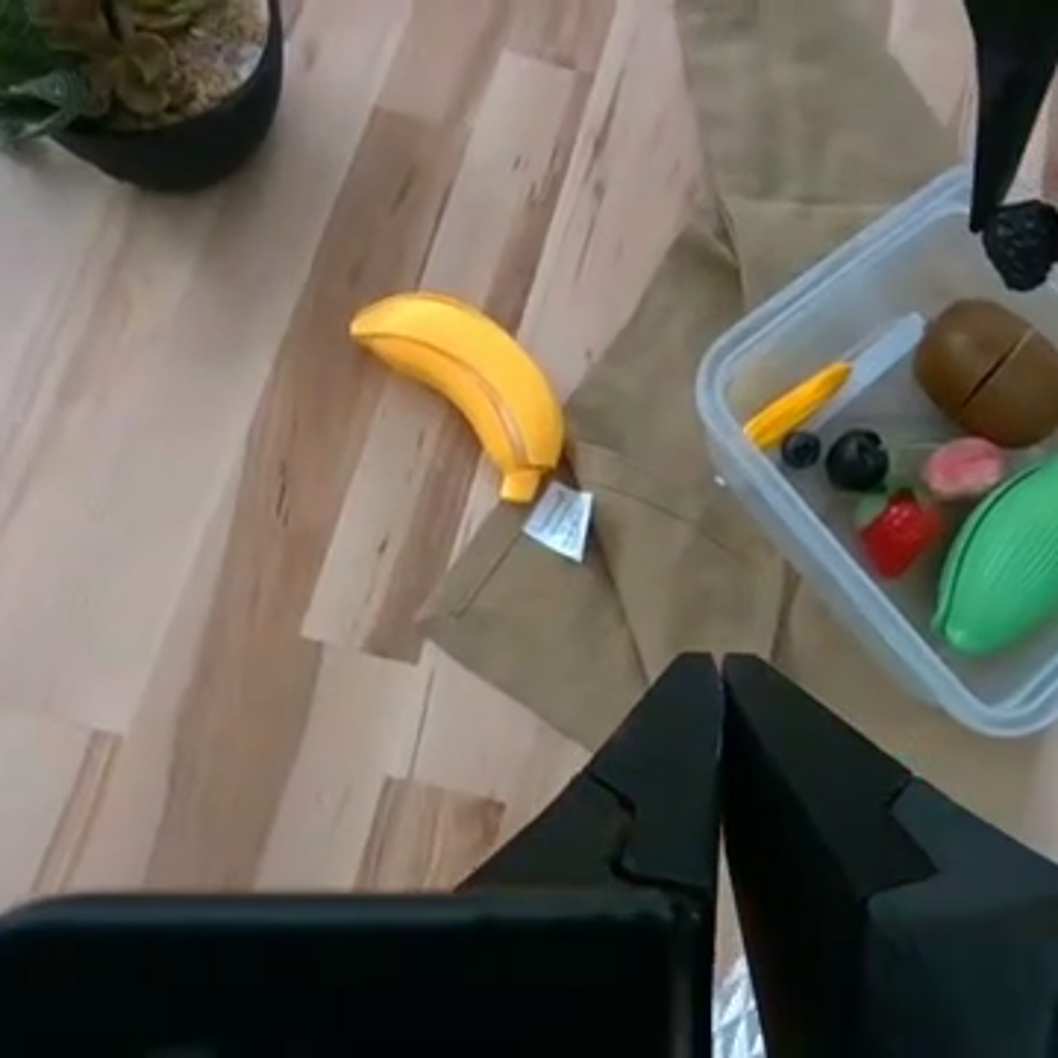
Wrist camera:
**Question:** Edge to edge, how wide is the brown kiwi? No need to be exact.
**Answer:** 6 centimeters

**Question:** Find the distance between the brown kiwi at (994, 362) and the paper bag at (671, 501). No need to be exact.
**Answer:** 14 centimeters

